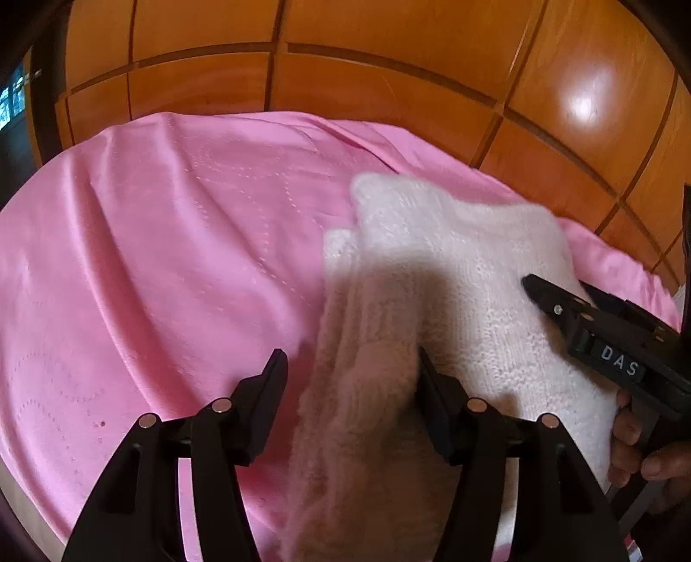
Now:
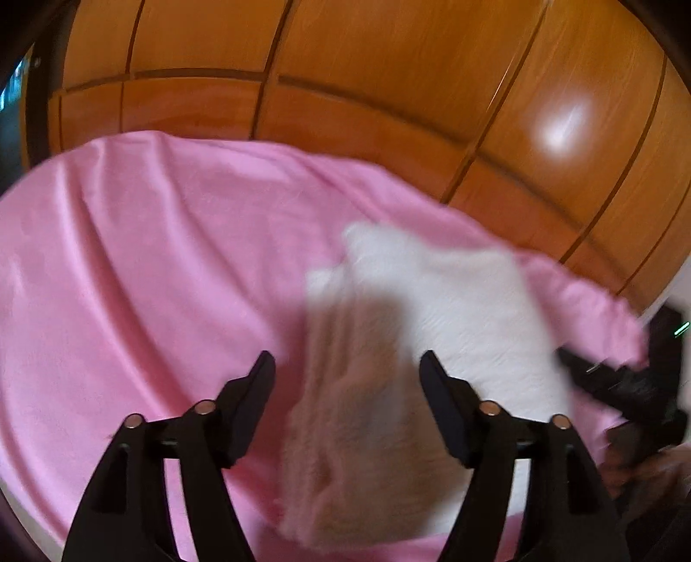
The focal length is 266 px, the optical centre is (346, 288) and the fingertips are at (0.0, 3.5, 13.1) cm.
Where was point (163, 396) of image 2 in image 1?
[157, 376]
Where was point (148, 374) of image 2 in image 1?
[143, 352]
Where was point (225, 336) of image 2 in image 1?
[231, 307]
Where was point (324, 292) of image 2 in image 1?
[346, 253]
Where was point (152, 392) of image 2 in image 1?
[146, 372]
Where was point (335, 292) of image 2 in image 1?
[352, 255]
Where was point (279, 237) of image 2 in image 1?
[294, 198]
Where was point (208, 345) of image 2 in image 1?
[211, 317]
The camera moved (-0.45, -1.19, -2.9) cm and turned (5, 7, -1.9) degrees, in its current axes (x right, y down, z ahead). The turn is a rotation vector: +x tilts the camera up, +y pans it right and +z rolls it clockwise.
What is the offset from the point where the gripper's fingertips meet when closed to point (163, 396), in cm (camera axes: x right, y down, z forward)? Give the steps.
In image 1: (157, 376)
Lens distortion: noticeable, but triangulation still works here
With the camera's turn undone = (157, 376) rotated by (-5, -7, 1.9) degrees = (91, 406)
Shift in x = 91 - 163 = -72 px
Pixels from centre = 91 - 346 = -255 px
Depth = (focal length * move right - pixels from centre * move ahead) / shift = (266 * (-0.45) - (-255) * (-2.9)) / (-72) = (-119.7 - 739.5) / (-72) = -859.2 / (-72) = 11.9 cm
Right of the camera ≈ -10.7 cm
Down from the camera ≈ 6.3 cm
Offset = (right, down, depth) - fingertips = (-10.7, 6.3, 11.9) - (0.0, 3.5, 13.1) = (-10.7, 2.8, -1.2) cm
Is that point where the fingertips would close? no
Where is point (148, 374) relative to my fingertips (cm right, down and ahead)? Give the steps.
In image 1: (143, 352)
Lens distortion: noticeable, but triangulation still works here
With the camera's turn undone = (143, 352) rotated by (-5, -7, 1.9) degrees = (77, 378)
Shift in x = 77 - 148 = -71 px
Pixels from centre = 77 - 346 = -269 px
Depth = (focal length * move right - pixels from centre * move ahead) / shift = (266 * (-0.45) - (-269) * (-2.9)) / (-71) = (-119.7 - 780.1) / (-71) = -899.8 / (-71) = 12.7 cm
Right of the camera ≈ -12.5 cm
Down from the camera ≈ 5.5 cm
Offset = (right, down, depth) - fingertips = (-12.5, 5.5, 12.7) - (0.0, 3.5, 13.1) = (-12.5, 2.0, -0.4) cm
Is that point where the fingertips would close? no
